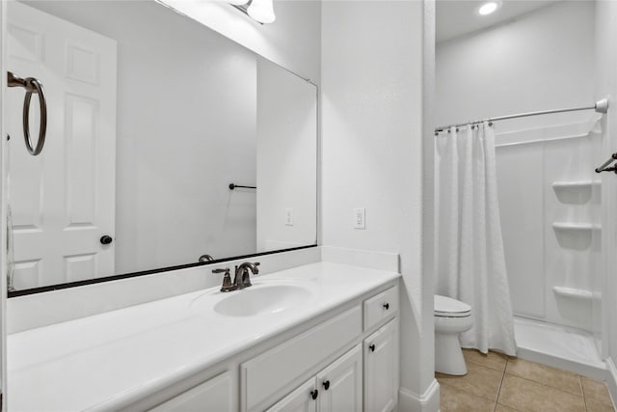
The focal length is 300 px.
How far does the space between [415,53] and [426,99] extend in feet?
0.77

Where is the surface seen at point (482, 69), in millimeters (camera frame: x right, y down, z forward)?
(1640, -1281, 2842)

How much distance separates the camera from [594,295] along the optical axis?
7.41ft

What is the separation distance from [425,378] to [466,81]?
2676 millimetres

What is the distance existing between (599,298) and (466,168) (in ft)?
4.14

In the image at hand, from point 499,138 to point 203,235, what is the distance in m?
2.76

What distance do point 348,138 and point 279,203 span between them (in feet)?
1.84

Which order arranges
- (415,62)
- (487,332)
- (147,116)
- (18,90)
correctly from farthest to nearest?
(487,332), (415,62), (147,116), (18,90)

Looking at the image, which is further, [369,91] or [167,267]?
[369,91]

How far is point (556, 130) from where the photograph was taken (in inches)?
98.7

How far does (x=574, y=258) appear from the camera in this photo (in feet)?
7.94

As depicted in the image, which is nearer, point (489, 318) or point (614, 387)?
point (614, 387)

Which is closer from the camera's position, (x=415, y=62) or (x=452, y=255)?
(x=415, y=62)

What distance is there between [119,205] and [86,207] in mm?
96

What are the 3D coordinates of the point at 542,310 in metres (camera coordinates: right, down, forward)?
(1.98, 0.88, 2.56)

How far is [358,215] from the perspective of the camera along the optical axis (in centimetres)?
173

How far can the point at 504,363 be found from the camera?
6.94ft

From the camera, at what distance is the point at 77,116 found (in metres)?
0.93

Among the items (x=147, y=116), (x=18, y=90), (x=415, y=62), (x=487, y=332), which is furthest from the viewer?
(x=487, y=332)

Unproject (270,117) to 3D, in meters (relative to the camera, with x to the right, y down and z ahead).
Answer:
(-0.21, -0.49, 1.66)

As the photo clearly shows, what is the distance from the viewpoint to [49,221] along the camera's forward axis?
879mm

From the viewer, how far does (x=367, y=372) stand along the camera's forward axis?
4.15ft

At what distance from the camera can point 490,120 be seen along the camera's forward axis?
2.35 m
